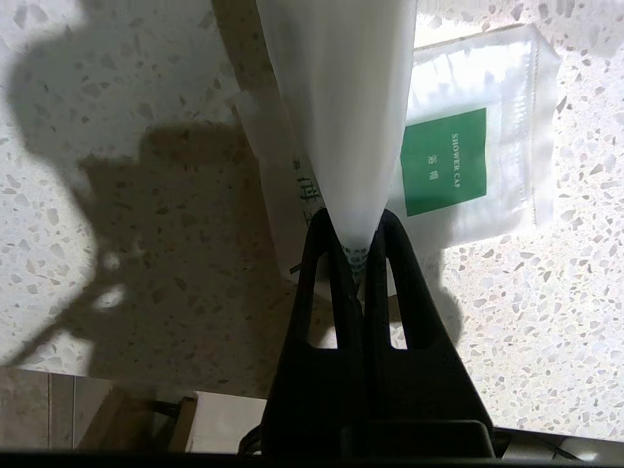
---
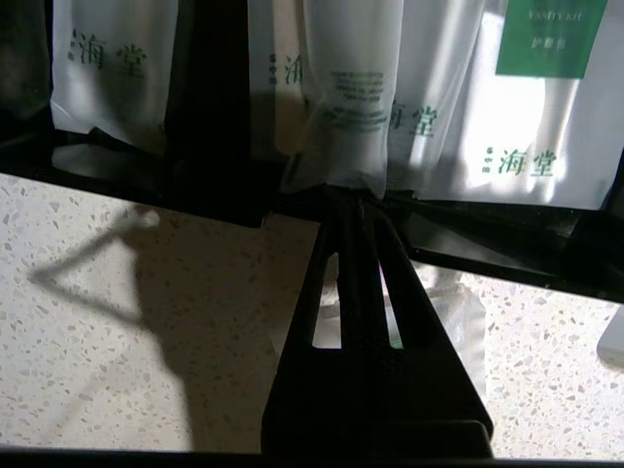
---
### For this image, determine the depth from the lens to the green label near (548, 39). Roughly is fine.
about 13 centimeters

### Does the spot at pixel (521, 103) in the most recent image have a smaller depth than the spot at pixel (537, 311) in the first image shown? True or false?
true

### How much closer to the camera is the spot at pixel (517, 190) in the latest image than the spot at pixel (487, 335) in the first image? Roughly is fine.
2 centimeters

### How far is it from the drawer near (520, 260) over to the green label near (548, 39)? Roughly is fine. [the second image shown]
about 7 centimeters

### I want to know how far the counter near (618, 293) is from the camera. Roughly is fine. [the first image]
about 17 centimeters

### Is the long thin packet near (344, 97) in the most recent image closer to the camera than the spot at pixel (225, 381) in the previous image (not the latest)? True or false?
true

